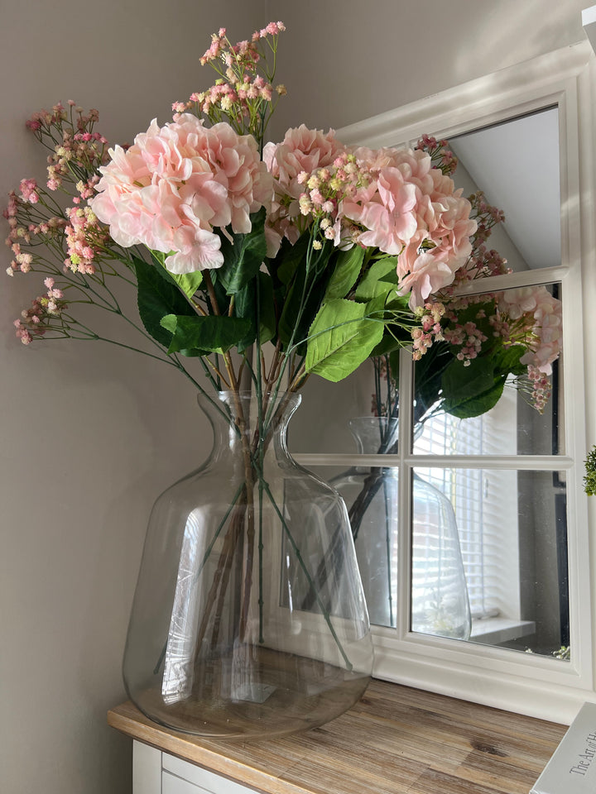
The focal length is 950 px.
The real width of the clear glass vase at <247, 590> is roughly 23.0 cm.
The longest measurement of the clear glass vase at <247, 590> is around 35.0 cm.
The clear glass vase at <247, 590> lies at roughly 95.5 cm from the camera.
